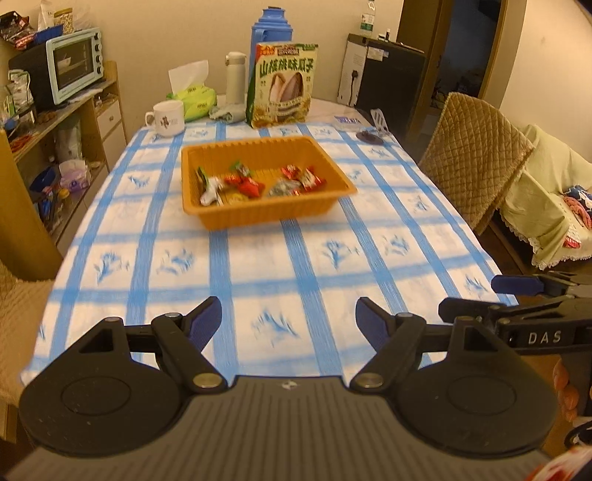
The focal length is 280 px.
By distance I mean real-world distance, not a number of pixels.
**Could you work out the distance between point [437, 91] and point [201, 97]?**
Approx. 323.7 centimetres

**Point [105, 247] to point [92, 242], how far?**
Approx. 3.5 centimetres

**the depth at point [105, 247]?**
Approx. 37.9 centimetres

**How much distance separates the camera from point [353, 231]?**
Approx. 46.8 centimetres

**Find the depth of point [201, 97].**
Approx. 73.5 centimetres

**please estimate depth for point [287, 46]**
Approx. 59.6 centimetres

**What's the distance to point [92, 242] from the camera position?**
Approx. 38.3 centimetres

